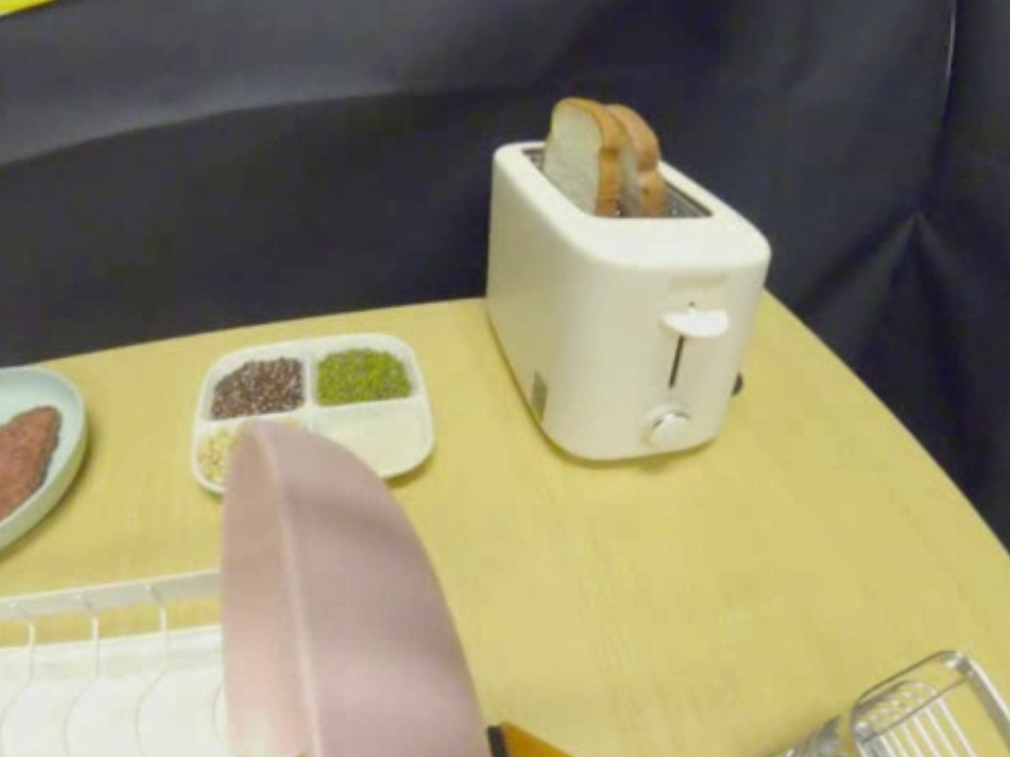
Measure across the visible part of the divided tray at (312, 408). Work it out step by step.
True size ≈ 17.7 cm
Opposite edges: (193, 423), (430, 399)
Size in pixels = √((430 − 193)² + (423 − 399)²) = 238 px
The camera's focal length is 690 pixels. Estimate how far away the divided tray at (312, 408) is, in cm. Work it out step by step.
Distance from the camera = focal length × true size ÷ size in pixels = 690 × 17.7 ÷ 238 = 51.3 cm
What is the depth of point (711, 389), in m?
0.394
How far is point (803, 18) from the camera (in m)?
0.490
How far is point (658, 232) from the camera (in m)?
0.346
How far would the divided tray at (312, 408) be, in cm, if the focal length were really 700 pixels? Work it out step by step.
Distance from the camera = focal length × true size ÷ size in pixels = 700 × 17.7 ÷ 238 = 52.1 cm
